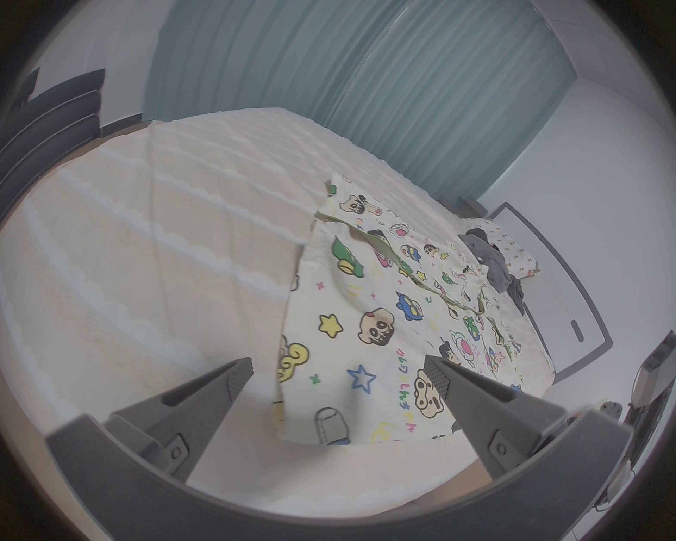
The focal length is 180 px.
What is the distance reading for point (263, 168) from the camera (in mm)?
279

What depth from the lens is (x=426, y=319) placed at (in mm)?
219

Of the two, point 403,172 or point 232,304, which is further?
point 403,172

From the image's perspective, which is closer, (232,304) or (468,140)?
(232,304)

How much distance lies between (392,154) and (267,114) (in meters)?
1.081

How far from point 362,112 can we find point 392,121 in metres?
0.243

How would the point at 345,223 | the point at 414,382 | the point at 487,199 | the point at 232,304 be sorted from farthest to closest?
the point at 487,199 > the point at 345,223 > the point at 414,382 > the point at 232,304

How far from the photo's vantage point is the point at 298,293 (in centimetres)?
16.0

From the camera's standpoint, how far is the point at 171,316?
94 mm

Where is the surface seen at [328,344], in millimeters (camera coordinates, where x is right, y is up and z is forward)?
(-7, -61, 142)

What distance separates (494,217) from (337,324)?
6.774 ft

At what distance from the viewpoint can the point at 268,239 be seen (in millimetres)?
185

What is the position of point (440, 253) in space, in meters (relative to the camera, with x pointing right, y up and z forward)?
(0.260, 0.043, 0.419)

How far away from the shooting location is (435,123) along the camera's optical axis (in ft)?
3.613

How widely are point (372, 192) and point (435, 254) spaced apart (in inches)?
9.28

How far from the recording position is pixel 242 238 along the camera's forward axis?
0.168m

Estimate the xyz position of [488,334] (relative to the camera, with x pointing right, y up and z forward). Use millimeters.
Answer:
(312, -133, 297)

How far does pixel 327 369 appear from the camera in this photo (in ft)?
0.421

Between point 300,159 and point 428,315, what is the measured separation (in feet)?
1.361

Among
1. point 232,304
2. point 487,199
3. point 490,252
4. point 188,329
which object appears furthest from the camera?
point 487,199

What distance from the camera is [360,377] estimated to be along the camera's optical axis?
13.5 cm

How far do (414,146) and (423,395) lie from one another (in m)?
1.695

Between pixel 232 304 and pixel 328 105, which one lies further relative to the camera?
pixel 328 105
